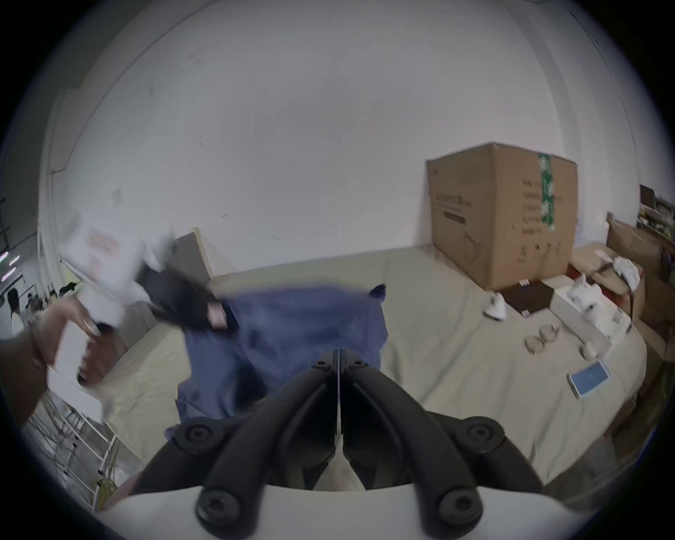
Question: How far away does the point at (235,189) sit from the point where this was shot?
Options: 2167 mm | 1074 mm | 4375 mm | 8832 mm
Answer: 1074 mm

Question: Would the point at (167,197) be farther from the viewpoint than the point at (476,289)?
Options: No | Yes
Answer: Yes

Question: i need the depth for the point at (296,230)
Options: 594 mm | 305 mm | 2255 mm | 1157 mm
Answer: 1157 mm

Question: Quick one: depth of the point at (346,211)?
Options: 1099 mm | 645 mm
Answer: 1099 mm

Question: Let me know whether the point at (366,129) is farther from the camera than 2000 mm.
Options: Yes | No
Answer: No

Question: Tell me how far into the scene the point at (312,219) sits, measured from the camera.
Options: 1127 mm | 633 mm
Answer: 1127 mm

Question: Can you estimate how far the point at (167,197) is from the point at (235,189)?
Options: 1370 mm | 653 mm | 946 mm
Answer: 653 mm

